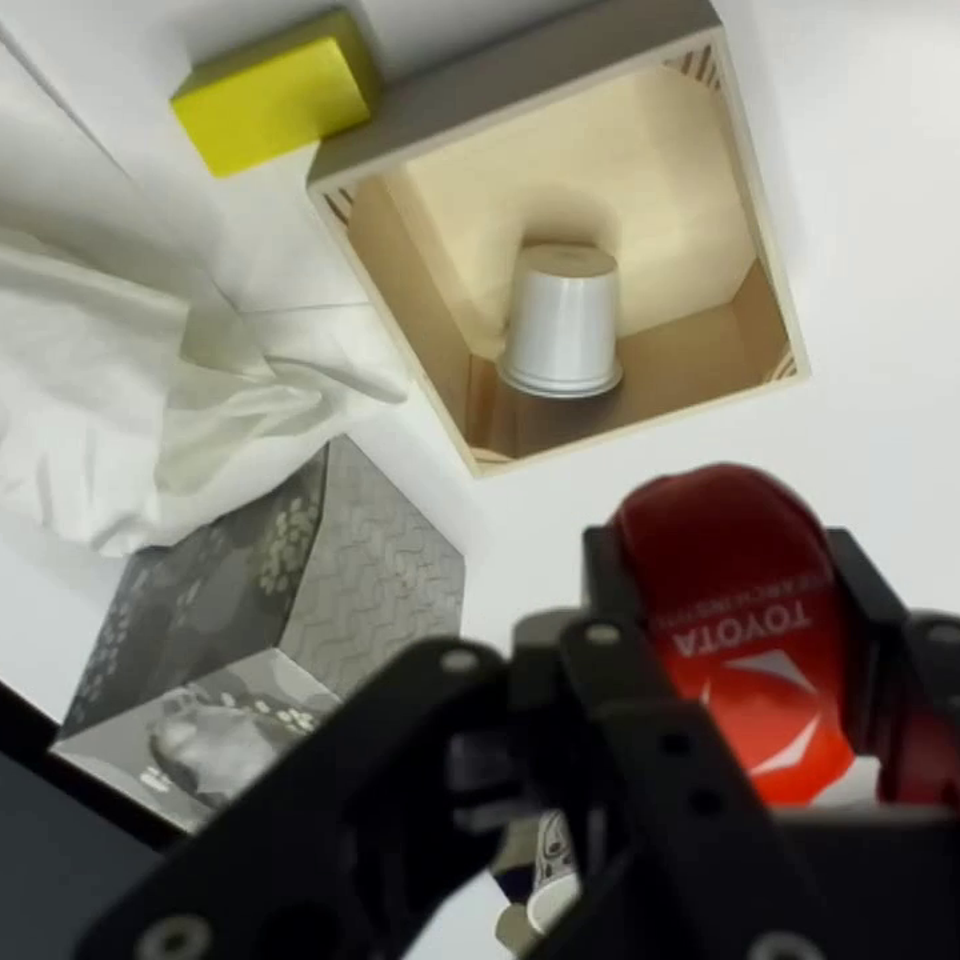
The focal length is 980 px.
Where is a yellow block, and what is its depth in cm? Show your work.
Pixel: (278, 106)
Edges: (187, 134), (371, 57)
Apparent size = √((371 - 187)² + (134 - 57)²) = 199 px
Real size ≈ 6.3 cm
Distance from the camera = focal length · real size / apparent size = 980 · 6.3 / 199 = 31.0 cm
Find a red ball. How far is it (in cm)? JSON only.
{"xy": [742, 627], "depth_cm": 14.0}
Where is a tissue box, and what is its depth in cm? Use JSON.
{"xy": [368, 572], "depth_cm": 37.3}
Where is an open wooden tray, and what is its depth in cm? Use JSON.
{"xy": [535, 88], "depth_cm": 28.4}
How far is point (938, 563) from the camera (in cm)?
48.6
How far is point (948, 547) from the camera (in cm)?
48.0
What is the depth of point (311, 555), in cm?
34.9
